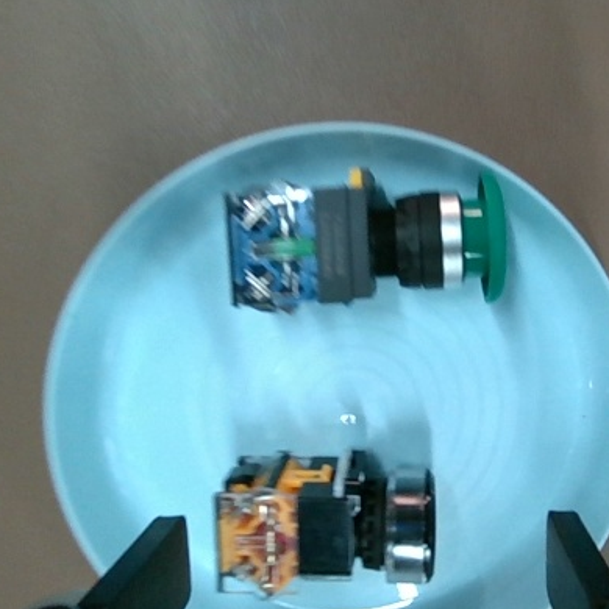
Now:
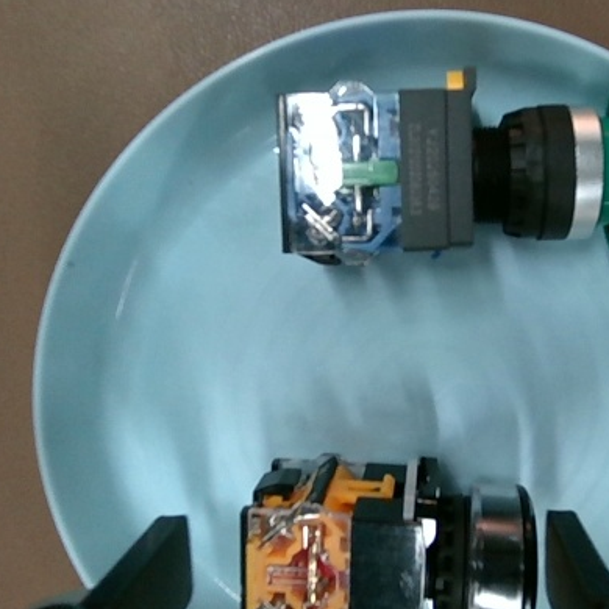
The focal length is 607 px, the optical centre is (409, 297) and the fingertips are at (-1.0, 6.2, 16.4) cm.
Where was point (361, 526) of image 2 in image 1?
[305, 503]
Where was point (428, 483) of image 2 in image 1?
[354, 469]
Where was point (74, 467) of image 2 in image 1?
[80, 470]
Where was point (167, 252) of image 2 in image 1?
[152, 301]
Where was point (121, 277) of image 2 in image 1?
[114, 324]
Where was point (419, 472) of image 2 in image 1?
[350, 461]
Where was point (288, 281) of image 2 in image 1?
[242, 321]
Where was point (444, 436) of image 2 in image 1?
[371, 434]
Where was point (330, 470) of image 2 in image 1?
[282, 463]
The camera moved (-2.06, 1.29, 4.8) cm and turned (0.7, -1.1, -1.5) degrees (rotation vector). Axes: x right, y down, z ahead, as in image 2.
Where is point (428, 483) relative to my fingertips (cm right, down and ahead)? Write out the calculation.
Match in image 1: (354, 469)
Lens distortion: small
Corrected for the turn = (354, 469) rotated by (-0.7, 1.1, 1.5) degrees = (361, 475)
Disparity in x = 361 − 428 = -67 px
Pixels from centre = 361 − 409 = -48 px
Depth = (focal length × move right − pixels from centre × move ahead) / disparity = (607 × (-2.06) − (-48) × 4.8) / (-67) = (-1250.42 − (-230.4)) / (-67) = -1020.02 / (-67) = 15.2 cm
Right of the camera = (x − centre x) × depth / focal length = (428 − 409) × 15.2 / 607 = 0.5 cm
Down from the camera = (y − centre y) × depth / focal length = (483 − 297) × 15.2 / 607 = 4.7 cm
Offset = (right, down, depth) − fingertips = (0.5, 4.7, 15.2) − (-1.0, 6.2, 16.4) = (1.5, -1.5, -1.2) cm
Would the fingertips close on that exact spot? maybe
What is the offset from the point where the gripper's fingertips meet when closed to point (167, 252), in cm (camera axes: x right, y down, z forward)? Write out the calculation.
Match in image 1: (152, 301)
Lens distortion: small
Corrected for the turn = (152, 301) rotated by (-0.7, 1.1, 1.5) degrees = (165, 302)
Disparity in y = 302 − 252 = 50 px
Pixels from centre = 302 − 297 = 5 px
Depth = (focal length × move down − pixels from centre × move ahead) / disparity = (607 × 1.29 − 5 × 4.8) / 50 = (783.03 − 24) / 50 = 759.03 / 50 = 15.2 cm
Right of the camera = (x − centre x) × depth / focal length = (167 − 409) × 15.2 / 607 = -6.1 cm
Down from the camera = (y − centre y) × depth / focal length = (252 − 297) × 15.2 / 607 = -1.1 cm
Offset = (right, down, depth) − fingertips = (-6.1, -1.1, 15.2) − (-1.0, 6.2, 16.4) = (-5.1, -7.3, -1.2) cm
Would the fingertips close on that exact spot? no
